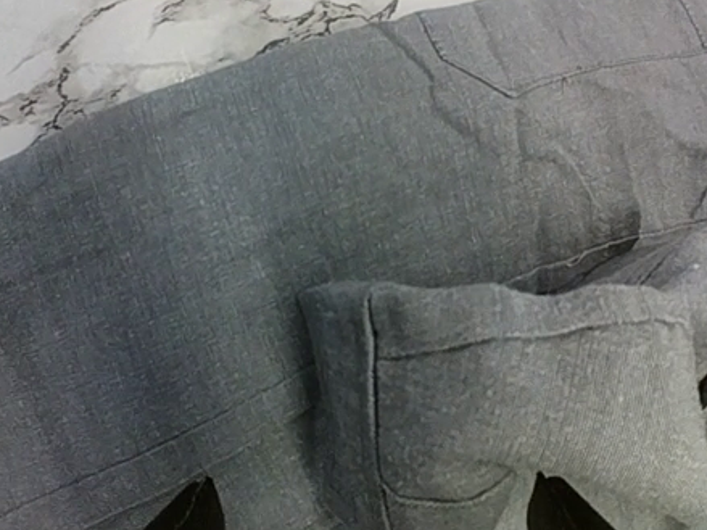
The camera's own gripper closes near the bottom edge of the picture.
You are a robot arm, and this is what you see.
Q1. How far apart are the jaw tips and the grey garment seen at column 76, row 331 (inches)? Number only.
A1. 3.2

